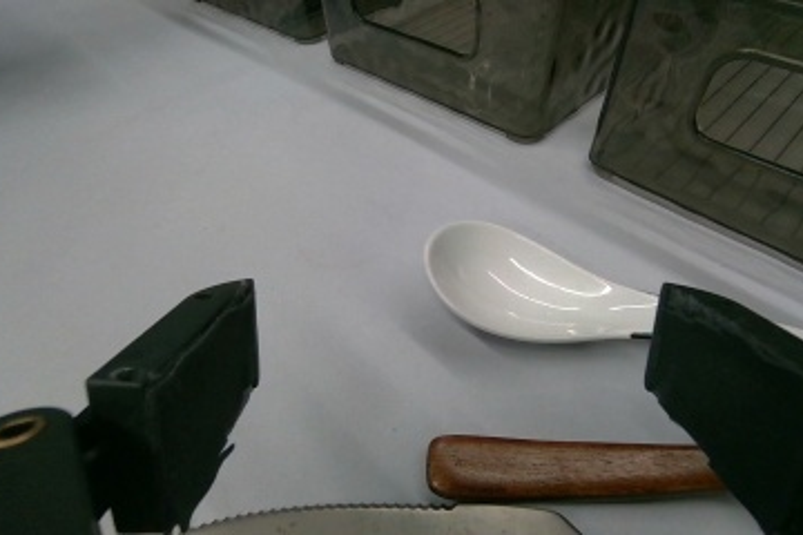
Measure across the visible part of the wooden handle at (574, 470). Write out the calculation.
Physical size ≈ 1.3 cm
Opposite edges: (574, 442), (574, 498)
Apparent size = 498 - 442 = 56 px
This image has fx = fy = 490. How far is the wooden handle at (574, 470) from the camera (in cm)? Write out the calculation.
Depth = focal length · physical size / apparent size = 490 · 1.3 / 56 = 11.4 cm
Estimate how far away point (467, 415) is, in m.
0.140
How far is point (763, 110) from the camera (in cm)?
22.9
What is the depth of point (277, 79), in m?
0.286
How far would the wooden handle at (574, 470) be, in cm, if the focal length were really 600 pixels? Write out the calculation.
Depth = focal length · physical size / apparent size = 600 · 1.3 / 56 = 13.9 cm
